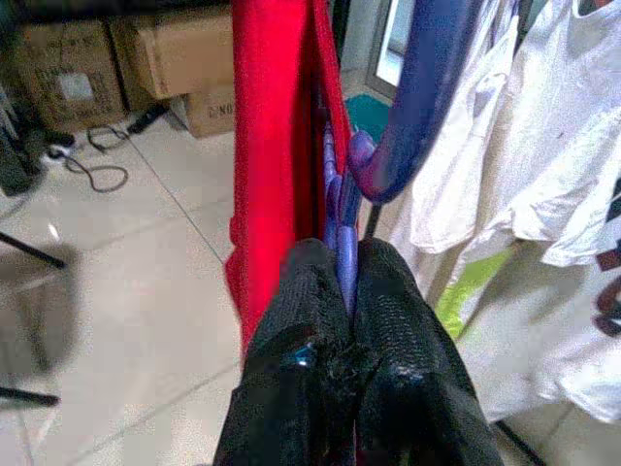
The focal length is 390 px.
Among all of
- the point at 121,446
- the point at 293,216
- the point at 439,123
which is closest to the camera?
the point at 439,123

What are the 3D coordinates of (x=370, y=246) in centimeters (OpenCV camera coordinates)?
(1.3, 0.4, 8.4)

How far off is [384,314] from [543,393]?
1.849ft

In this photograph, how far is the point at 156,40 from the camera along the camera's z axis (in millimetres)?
1310

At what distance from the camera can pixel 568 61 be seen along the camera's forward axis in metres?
0.407

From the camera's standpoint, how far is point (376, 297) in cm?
7.0

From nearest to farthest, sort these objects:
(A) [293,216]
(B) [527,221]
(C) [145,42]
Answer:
(A) [293,216] < (B) [527,221] < (C) [145,42]

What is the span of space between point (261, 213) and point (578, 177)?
1.196 ft

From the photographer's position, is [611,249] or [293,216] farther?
[611,249]

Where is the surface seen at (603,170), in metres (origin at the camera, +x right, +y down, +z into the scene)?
(0.264, -0.053, 0.347)

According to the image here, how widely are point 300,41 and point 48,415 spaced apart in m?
0.997

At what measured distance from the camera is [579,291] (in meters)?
0.486

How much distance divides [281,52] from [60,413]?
3.215 ft

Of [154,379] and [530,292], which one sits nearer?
[530,292]

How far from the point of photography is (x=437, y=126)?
0.054m

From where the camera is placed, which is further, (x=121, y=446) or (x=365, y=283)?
(x=121, y=446)

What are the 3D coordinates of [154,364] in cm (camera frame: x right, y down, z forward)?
(-36.0, 31.4, 89.9)

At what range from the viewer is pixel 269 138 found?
0.122 meters

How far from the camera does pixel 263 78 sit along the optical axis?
0.119m

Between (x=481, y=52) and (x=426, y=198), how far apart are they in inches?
7.46

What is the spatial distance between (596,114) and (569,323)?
27.7cm

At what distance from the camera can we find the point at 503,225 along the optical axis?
43.1cm

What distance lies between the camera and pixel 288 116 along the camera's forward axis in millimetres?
122
